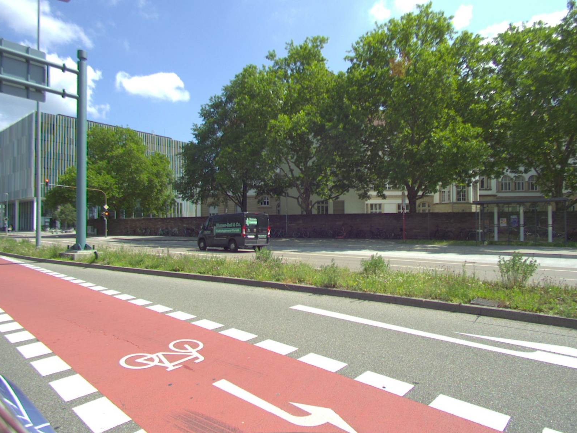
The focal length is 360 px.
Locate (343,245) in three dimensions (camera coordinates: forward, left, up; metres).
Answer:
(24.56, -3.81, -1.93)

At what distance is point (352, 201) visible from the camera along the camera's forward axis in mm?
44102

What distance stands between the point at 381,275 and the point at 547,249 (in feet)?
47.4

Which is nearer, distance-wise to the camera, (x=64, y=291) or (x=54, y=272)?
(x=64, y=291)

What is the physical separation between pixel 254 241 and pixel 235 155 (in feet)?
45.5

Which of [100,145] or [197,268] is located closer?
[197,268]

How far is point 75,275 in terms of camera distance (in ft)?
33.3

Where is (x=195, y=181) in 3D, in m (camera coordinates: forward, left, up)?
(37.01, 9.41, 3.51)

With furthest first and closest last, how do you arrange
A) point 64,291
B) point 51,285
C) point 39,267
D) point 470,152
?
point 470,152 > point 39,267 > point 51,285 > point 64,291

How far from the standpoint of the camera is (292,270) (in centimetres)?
872

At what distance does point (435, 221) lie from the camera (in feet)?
96.0

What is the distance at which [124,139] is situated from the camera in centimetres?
5406

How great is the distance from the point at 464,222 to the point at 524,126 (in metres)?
8.61

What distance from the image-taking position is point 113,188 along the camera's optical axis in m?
47.9

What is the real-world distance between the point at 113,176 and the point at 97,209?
5.24m

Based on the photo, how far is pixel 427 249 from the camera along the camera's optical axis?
1946 centimetres

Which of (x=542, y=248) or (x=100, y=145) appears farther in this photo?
(x=100, y=145)

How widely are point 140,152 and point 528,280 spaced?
57.0m

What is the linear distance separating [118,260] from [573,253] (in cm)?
1861

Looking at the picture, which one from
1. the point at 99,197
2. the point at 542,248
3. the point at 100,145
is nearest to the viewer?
the point at 542,248

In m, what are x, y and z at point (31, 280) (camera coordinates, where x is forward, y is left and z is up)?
(9.28, 6.49, -1.57)

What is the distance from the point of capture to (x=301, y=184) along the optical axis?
40.5 meters

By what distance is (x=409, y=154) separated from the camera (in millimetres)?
25873
